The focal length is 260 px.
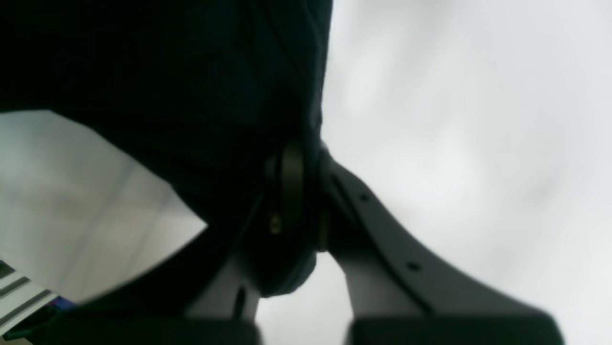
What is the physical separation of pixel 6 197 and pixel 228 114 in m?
0.169

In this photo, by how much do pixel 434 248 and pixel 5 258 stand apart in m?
0.289

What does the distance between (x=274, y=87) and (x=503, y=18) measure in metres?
0.126

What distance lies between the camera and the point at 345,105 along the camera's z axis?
5.80 inches

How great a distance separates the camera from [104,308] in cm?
4.4

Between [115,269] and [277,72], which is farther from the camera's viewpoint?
[115,269]

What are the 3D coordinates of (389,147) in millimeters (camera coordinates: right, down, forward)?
(48, -15, 150)

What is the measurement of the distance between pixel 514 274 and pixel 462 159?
82 mm

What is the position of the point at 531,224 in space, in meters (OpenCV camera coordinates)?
(0.134, 0.031, 0.155)

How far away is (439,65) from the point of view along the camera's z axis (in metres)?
0.141

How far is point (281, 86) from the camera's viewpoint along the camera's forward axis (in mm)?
123

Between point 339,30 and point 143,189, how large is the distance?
148 millimetres

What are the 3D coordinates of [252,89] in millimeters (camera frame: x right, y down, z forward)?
(-26, -40, 126)

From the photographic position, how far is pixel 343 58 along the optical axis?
14.3 centimetres

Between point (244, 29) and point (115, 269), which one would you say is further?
point (115, 269)

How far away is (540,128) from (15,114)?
1.015ft

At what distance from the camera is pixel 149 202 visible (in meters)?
0.164

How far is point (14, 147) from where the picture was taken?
16.2cm

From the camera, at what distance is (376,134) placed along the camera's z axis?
5.88 inches

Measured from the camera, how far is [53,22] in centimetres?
12.1
